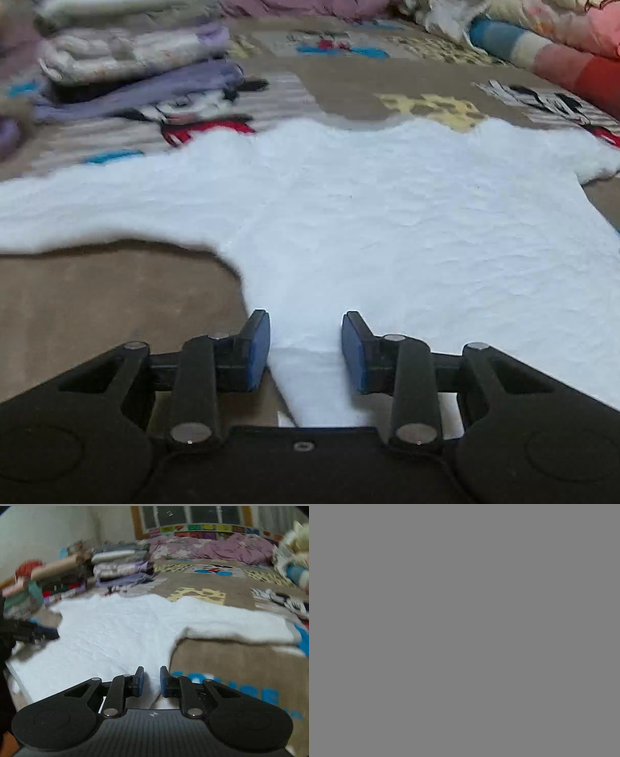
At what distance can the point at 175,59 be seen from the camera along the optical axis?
40.0 centimetres

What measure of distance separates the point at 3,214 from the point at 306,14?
1.30 meters

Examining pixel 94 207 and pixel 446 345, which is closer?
pixel 446 345

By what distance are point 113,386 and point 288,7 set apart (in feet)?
4.60

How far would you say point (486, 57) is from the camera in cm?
81.4

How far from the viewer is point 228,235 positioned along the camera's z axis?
19.9 cm

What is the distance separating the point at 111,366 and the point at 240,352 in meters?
0.04

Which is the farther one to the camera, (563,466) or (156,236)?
(156,236)

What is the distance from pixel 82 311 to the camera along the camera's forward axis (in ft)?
0.54

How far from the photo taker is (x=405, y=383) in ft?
0.27

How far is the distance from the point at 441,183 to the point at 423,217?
0.05m

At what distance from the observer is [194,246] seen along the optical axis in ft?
0.64

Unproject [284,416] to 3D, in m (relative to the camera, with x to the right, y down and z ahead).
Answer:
(-0.009, 0.063, 0.136)

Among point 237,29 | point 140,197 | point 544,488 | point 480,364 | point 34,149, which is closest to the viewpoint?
point 544,488

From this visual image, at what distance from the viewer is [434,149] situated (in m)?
0.29

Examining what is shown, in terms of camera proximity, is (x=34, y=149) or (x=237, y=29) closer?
(x=34, y=149)

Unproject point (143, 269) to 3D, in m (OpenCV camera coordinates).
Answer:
(-0.088, 0.010, 0.189)

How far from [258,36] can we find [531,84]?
0.62 m

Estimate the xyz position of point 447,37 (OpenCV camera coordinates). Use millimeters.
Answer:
(407, -621, 942)

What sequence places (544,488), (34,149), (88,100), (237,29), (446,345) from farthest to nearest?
(237,29) → (88,100) → (34,149) → (446,345) → (544,488)

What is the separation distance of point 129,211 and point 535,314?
22.5 cm

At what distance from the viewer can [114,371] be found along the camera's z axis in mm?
86

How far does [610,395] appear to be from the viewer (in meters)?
0.13
